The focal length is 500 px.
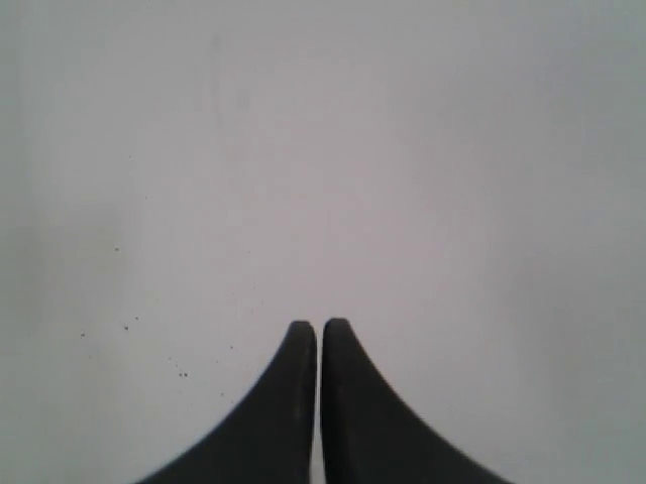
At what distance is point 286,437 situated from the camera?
0.232 ft

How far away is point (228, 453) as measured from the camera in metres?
0.065

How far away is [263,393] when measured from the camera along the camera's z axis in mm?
85

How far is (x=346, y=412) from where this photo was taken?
0.078 m

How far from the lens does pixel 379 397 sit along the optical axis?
8.3cm

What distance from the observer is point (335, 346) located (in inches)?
3.98

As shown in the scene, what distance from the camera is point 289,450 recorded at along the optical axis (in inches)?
2.65

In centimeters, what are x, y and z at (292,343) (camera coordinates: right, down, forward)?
(-0.6, 2.7, 10.9)

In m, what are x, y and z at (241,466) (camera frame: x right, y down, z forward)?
(-0.010, 0.030, 0.062)

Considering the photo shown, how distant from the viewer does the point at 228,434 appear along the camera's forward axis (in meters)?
0.072

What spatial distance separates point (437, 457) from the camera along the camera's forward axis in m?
0.065

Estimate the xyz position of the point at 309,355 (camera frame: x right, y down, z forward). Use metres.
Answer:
(-0.002, 0.028, 0.102)
